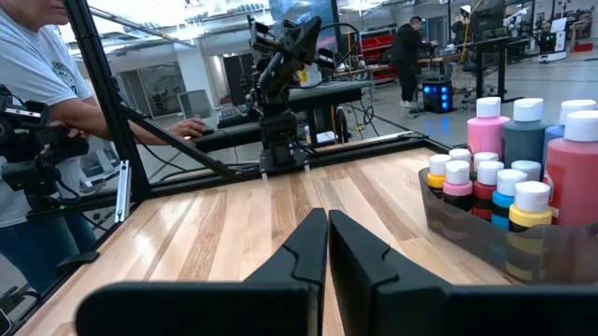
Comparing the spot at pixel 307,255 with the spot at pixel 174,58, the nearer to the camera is the spot at pixel 307,255.
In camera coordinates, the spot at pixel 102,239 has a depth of 0.569 m.
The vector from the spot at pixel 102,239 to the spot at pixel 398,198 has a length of 0.552 m.
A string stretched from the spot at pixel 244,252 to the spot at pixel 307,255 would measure 0.407 m.
